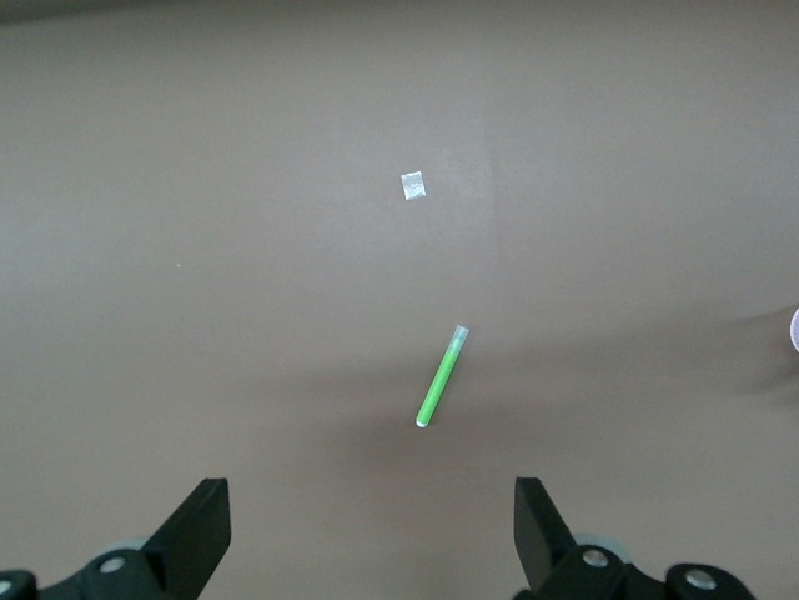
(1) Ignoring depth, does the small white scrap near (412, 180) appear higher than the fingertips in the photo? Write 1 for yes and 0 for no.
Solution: 1
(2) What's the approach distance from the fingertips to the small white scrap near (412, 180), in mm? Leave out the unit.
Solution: 400
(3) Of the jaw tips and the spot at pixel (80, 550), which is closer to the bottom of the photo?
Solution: the spot at pixel (80, 550)
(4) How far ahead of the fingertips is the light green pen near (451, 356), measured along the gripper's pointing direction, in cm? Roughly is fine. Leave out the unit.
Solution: 40
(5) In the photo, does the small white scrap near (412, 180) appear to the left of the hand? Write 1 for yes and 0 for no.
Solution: 0
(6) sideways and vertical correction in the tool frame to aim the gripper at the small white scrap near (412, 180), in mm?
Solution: 20 right and 169 up
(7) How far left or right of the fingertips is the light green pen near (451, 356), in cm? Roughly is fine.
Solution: 7 right
